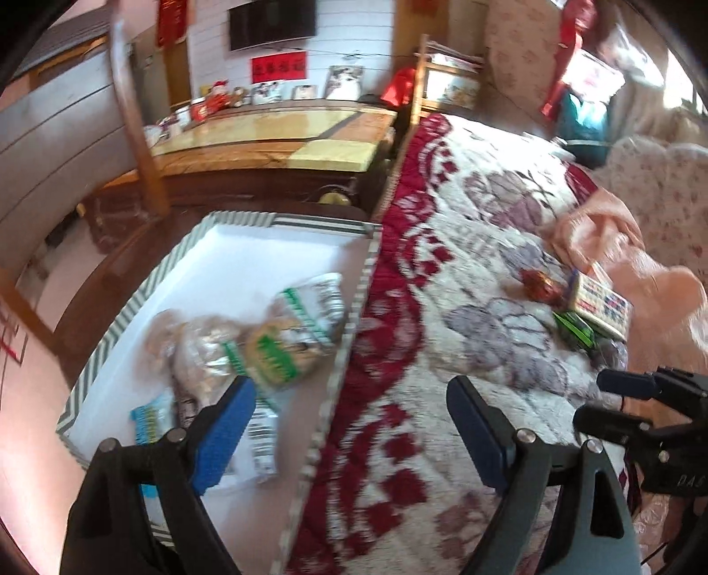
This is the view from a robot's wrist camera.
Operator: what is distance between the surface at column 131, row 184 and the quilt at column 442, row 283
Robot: 0.992 m
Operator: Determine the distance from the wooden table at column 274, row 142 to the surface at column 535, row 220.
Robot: 0.640 m
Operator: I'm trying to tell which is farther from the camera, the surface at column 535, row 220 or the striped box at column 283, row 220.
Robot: the surface at column 535, row 220
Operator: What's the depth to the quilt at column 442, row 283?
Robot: 0.292 m
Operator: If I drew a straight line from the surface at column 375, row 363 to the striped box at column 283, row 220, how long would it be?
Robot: 0.197 m
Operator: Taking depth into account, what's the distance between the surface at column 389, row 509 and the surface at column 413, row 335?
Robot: 0.150 m
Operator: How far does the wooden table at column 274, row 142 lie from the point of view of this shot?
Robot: 0.600 m
